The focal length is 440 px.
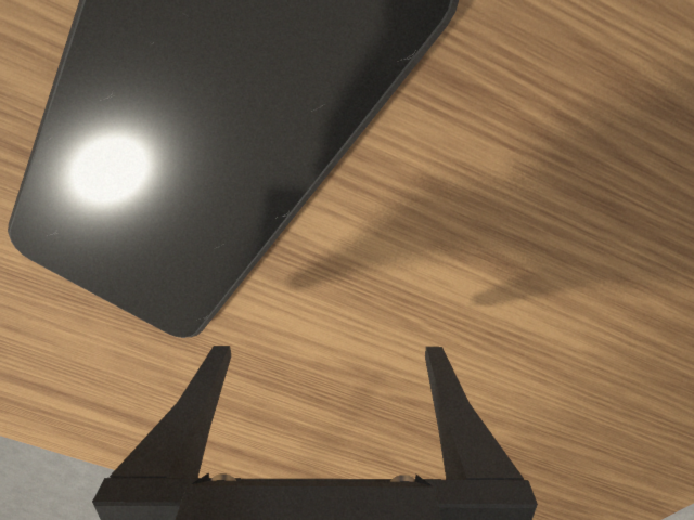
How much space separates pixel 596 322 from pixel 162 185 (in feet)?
0.480

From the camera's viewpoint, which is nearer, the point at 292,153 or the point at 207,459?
the point at 292,153

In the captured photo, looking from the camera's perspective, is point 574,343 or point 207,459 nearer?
point 574,343

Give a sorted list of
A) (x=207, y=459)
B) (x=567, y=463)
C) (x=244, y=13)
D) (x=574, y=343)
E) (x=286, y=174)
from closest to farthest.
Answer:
1. (x=244, y=13)
2. (x=286, y=174)
3. (x=574, y=343)
4. (x=567, y=463)
5. (x=207, y=459)

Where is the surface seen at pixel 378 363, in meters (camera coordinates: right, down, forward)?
(0.012, 0.040, 0.171)

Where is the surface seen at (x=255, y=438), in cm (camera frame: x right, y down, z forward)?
(-4.4, 8.5, 20.9)

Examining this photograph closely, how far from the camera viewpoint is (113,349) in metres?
0.182

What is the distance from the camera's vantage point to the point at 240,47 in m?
0.103

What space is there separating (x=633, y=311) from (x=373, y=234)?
3.56 inches

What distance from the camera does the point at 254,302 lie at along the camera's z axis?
0.159 metres

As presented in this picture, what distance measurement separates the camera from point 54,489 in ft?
6.304

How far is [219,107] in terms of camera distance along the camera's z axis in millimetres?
111

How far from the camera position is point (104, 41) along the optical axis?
0.344ft

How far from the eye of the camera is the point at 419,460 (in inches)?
8.13

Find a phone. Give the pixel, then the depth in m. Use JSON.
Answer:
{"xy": [201, 138], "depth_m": 0.116}

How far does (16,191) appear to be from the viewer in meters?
0.141

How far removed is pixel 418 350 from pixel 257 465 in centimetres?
11.5

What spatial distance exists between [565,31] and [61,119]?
0.422 ft
